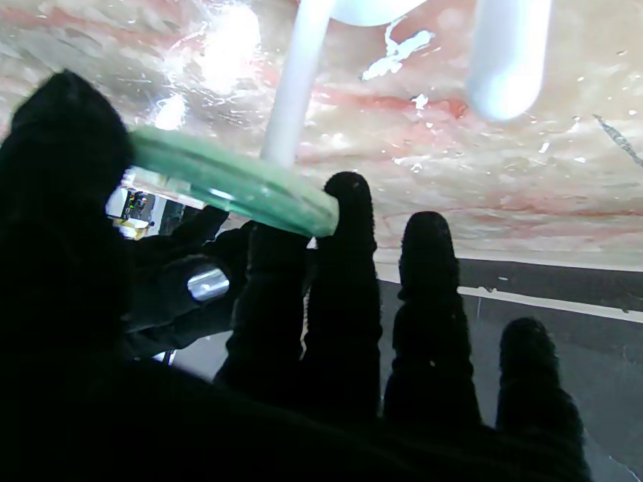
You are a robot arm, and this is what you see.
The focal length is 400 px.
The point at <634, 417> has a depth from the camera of 0.394 m.
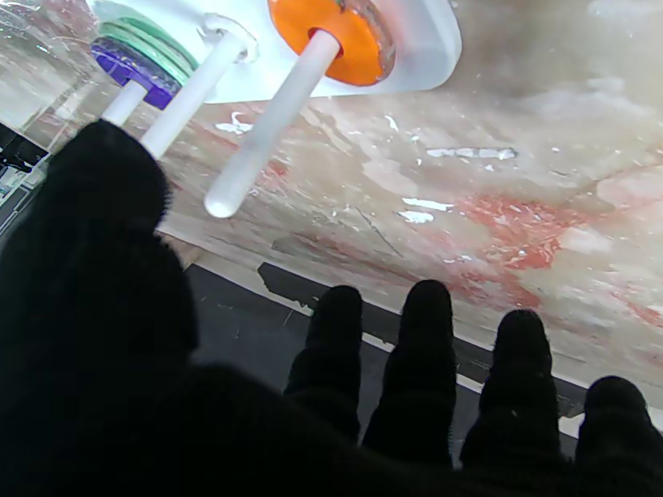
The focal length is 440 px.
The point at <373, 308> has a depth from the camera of 0.664 m.
